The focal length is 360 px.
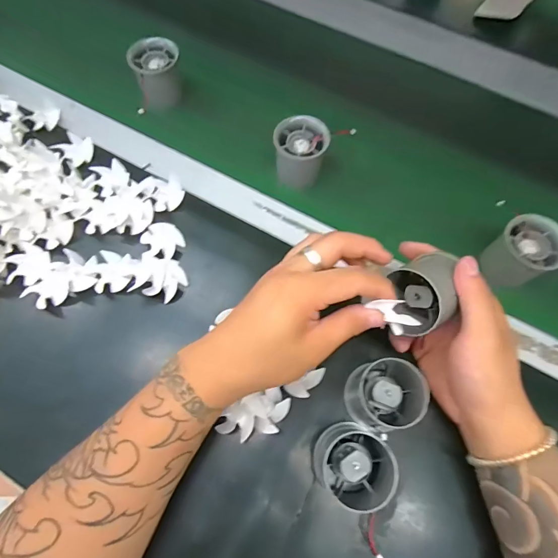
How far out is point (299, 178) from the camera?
40.7 centimetres

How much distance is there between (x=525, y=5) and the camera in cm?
51.6

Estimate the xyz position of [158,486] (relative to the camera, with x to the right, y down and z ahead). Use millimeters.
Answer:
(-81, 140, 245)

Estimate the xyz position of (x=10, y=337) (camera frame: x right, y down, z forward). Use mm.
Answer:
(-255, 56, 345)

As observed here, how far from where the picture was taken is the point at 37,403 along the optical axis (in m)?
0.365

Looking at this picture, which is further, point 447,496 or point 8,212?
point 8,212

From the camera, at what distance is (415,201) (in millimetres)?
447

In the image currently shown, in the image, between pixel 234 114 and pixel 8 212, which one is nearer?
pixel 8 212

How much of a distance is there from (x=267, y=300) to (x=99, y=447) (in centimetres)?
14.9

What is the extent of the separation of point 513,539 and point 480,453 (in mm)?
54

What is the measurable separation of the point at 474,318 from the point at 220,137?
38.5cm

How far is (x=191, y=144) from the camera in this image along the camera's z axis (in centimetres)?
47.4

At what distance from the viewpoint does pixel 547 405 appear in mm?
354

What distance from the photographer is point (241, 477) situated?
31.0cm

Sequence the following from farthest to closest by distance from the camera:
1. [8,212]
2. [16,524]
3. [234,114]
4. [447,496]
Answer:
[234,114], [8,212], [447,496], [16,524]

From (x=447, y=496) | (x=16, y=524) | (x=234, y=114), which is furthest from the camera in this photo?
(x=234, y=114)

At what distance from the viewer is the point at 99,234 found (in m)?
0.373

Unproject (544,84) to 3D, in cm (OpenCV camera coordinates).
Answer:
(35.3, -25.9, 48.3)

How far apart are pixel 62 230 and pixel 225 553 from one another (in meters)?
0.331

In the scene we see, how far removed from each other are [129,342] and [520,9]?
0.693 metres

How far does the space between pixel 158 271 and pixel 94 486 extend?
0.585 feet

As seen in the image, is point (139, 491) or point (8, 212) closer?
point (139, 491)

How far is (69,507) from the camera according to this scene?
0.229 meters
